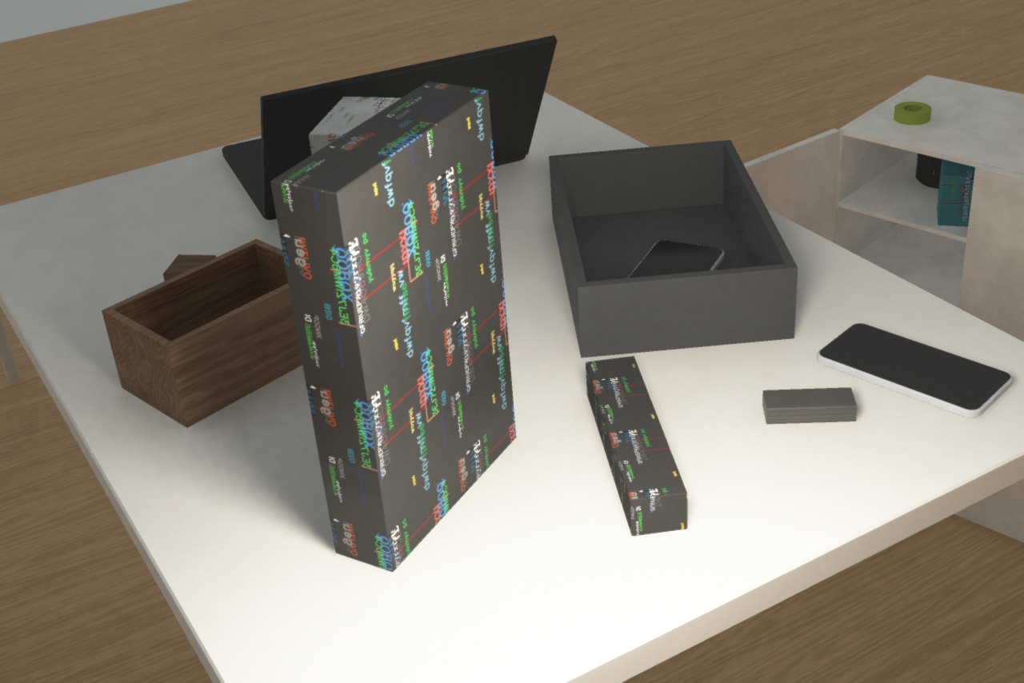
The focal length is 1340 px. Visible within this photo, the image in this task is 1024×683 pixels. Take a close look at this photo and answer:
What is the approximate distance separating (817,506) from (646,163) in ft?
1.78

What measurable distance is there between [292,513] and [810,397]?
0.44m

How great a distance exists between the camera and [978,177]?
7.049ft

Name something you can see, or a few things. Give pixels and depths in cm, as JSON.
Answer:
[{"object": "box", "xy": [636, 447], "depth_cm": 106.0}]

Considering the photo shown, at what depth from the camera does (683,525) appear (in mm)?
1023

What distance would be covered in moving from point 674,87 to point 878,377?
337.6 cm

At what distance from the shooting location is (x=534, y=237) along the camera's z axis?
57.63 inches

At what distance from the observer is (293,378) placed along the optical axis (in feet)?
4.10

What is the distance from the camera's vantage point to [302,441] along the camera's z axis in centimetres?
116.2

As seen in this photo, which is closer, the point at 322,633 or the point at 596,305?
the point at 322,633

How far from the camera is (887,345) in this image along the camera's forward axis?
47.77 inches

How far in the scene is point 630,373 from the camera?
115.2cm

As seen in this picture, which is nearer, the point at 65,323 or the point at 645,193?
the point at 65,323

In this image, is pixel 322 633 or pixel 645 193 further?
pixel 645 193

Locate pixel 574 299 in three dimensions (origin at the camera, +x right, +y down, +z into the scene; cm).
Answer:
(5.9, -4.0, 127.0)

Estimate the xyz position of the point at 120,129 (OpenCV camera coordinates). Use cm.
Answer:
(-129.7, -70.4, 444.5)

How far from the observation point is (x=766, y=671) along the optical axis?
2176mm

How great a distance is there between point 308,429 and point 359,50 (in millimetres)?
3975
